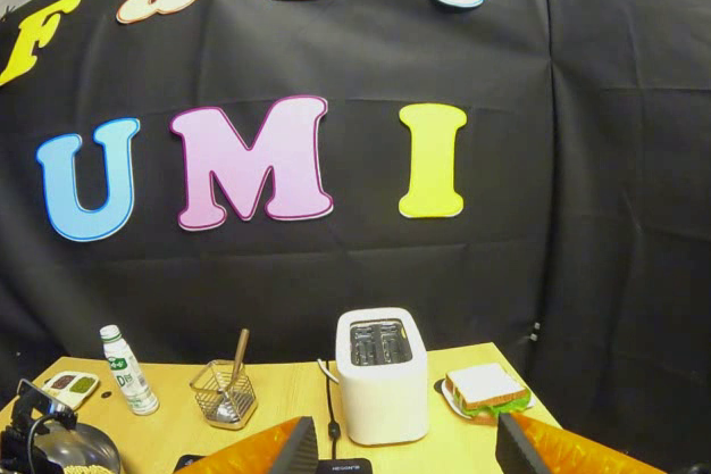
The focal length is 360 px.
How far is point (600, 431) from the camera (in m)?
0.85
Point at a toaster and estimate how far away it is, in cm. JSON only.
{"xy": [382, 374], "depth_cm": 45.5}
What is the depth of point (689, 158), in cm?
60.1
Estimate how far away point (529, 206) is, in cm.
95.1
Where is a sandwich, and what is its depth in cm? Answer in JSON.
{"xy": [483, 385], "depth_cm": 56.5}
